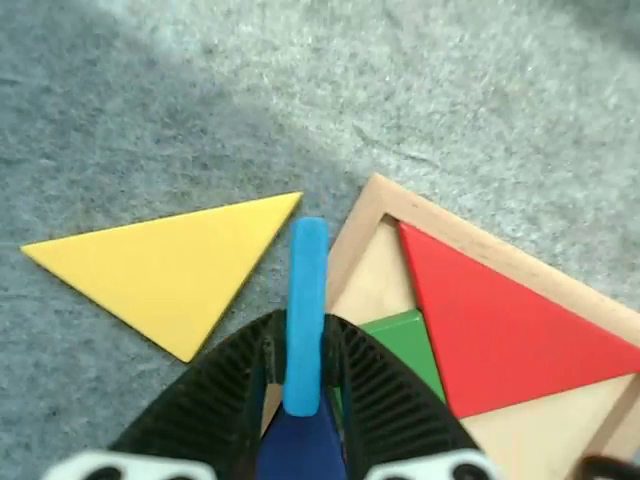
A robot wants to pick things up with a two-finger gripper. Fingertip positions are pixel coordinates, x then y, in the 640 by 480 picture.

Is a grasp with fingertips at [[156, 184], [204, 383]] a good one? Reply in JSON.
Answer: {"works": true}

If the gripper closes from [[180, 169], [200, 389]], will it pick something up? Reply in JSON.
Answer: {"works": true}

